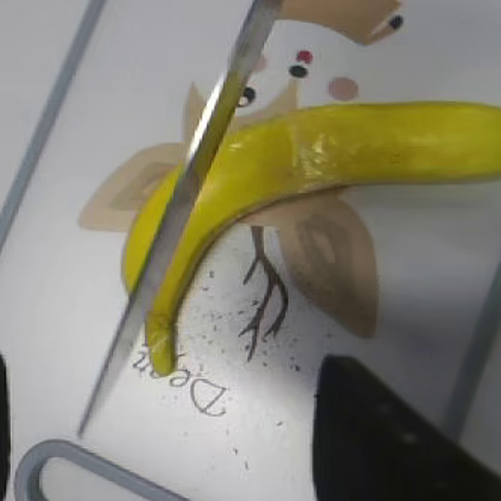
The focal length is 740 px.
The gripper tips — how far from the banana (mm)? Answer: 198 mm
